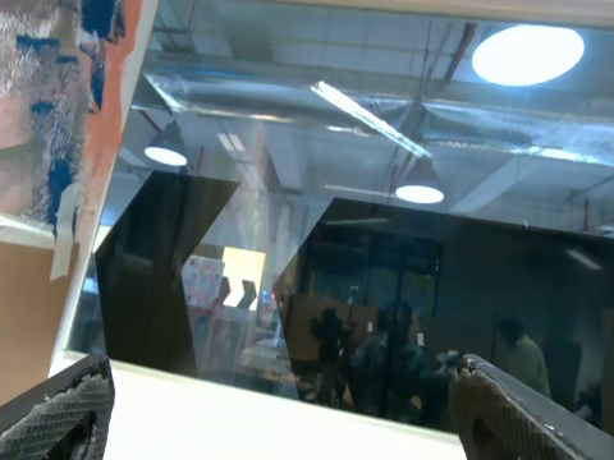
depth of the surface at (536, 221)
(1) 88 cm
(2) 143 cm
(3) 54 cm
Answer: (1)
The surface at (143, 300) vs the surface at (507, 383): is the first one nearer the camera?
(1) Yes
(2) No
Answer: (2)
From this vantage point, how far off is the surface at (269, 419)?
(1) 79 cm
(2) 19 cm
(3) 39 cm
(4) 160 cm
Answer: (1)
